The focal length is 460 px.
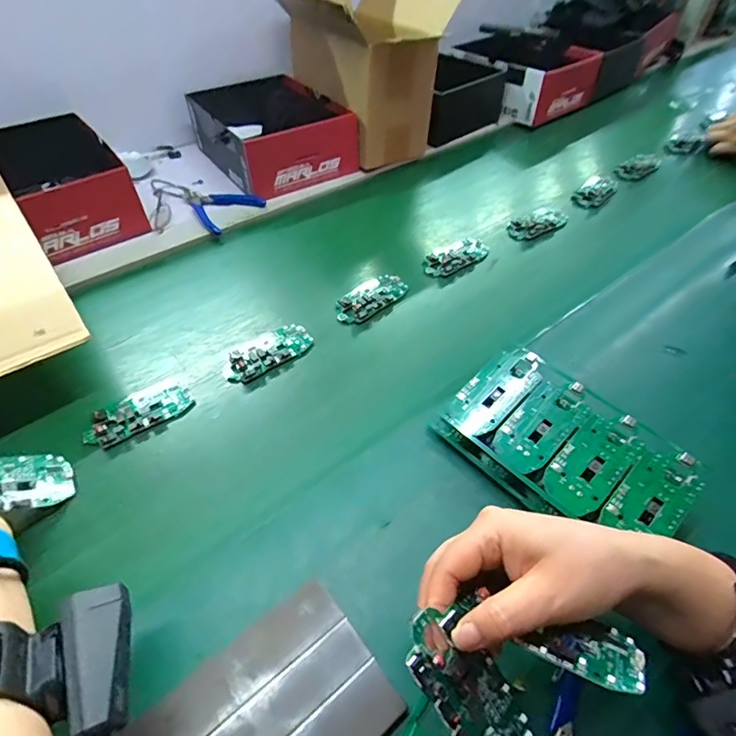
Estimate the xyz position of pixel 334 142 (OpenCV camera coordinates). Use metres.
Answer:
(-0.050, -0.337, 0.692)

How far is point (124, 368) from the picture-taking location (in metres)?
0.478

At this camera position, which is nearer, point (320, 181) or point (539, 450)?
point (539, 450)

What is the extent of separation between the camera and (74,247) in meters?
0.585

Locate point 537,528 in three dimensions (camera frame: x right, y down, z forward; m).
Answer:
(0.097, 0.092, 0.265)

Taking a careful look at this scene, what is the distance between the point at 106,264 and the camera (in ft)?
1.985

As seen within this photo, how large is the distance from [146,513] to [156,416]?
9.3 centimetres

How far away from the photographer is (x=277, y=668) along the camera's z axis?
0.300 m

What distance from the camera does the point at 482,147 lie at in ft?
2.615

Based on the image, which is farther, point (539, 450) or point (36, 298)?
point (36, 298)

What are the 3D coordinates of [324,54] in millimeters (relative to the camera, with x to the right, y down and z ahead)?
(-66, -476, 703)

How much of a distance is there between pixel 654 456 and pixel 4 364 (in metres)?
0.544

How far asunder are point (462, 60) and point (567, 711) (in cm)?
99.7

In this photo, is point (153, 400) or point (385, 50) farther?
point (385, 50)

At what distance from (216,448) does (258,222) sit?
40.6 cm

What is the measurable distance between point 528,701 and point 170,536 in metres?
0.284

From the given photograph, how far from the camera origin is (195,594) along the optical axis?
1.118 ft

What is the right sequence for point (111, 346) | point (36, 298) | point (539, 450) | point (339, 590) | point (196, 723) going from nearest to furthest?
point (196, 723) < point (339, 590) < point (539, 450) < point (36, 298) < point (111, 346)

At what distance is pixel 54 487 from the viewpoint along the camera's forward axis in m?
0.382

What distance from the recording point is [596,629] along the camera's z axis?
0.262 meters

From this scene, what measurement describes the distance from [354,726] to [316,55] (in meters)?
0.830

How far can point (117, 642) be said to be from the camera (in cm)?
25.1

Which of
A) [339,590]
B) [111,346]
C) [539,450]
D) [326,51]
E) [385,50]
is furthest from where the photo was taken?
[326,51]
